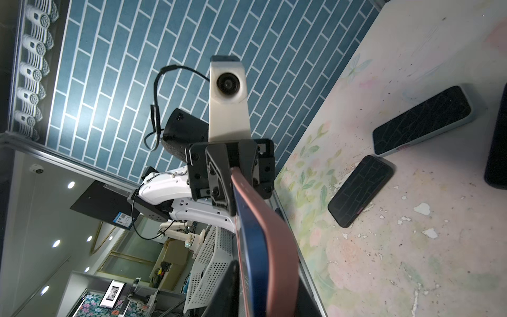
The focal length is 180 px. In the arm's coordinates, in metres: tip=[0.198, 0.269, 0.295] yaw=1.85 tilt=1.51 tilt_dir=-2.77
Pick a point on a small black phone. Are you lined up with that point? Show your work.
Small black phone: at (372, 173)
Going straight down, the gripper lands: below the picture
Offset right in the picture ≈ 0.033 m
Offset up in the picture ≈ 0.248 m
Picture right, in the arm's axes = (cos(yaw), sin(yaw)) = (cos(1.85), sin(1.85)) = (-0.276, 0.961)
Picture up, in the arm's axes = (-sin(yaw), cos(yaw)) = (-0.961, -0.276)
Move = offset right × picture right + offset up × picture up = 0.033 × (-0.276, 0.961) + 0.248 × (-0.961, -0.276) = (-0.247, -0.037) m
New position = tip + move = (0.198, 0.269) + (-0.247, -0.037) = (-0.049, 0.232) m
Distance to move = √((-0.247)² + (-0.037)²) = 0.250 m
Lined up (within 0.02 m)? 0.250 ≥ 0.02, so no
